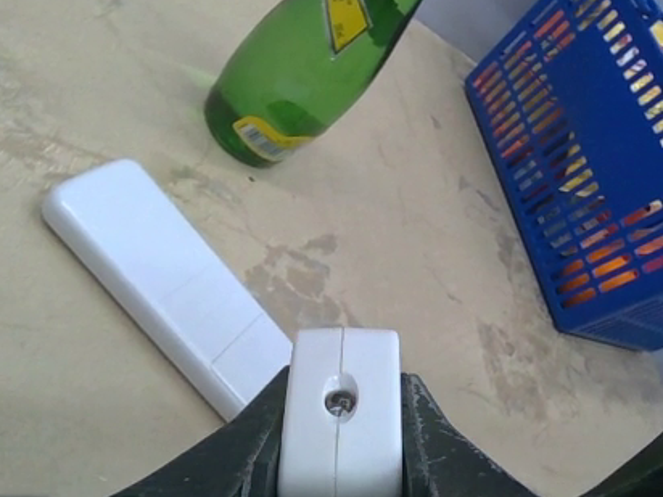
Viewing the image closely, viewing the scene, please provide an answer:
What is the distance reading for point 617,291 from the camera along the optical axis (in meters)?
0.538

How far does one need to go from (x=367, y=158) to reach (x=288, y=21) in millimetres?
176

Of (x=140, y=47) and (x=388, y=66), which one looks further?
(x=388, y=66)

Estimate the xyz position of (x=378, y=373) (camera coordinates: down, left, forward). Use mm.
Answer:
(22, -8, 108)

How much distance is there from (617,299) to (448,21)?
40.1cm

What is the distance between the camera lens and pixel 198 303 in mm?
289

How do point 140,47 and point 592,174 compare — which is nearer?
point 140,47

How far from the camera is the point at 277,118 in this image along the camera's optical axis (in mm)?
358

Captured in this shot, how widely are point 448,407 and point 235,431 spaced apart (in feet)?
1.064

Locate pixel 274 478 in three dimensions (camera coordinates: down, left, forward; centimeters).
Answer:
(3.6, 0.9, 9.7)

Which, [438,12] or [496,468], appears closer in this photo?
[496,468]

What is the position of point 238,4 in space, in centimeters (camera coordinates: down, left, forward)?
(-18.0, 6.7, 48.2)

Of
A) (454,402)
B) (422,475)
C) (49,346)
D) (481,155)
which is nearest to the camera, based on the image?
(422,475)

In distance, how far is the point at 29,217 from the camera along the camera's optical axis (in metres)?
0.276

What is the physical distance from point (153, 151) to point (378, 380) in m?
0.269

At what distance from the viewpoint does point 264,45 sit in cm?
34.6

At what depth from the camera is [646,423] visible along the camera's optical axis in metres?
0.624

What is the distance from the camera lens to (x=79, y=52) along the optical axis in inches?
13.60

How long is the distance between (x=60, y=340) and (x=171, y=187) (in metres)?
0.111

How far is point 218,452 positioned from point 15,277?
195mm

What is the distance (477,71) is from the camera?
2.366 feet

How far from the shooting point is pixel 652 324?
23.31 inches

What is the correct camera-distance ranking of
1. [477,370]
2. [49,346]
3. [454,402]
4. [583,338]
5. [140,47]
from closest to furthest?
[49,346] → [140,47] → [454,402] → [477,370] → [583,338]
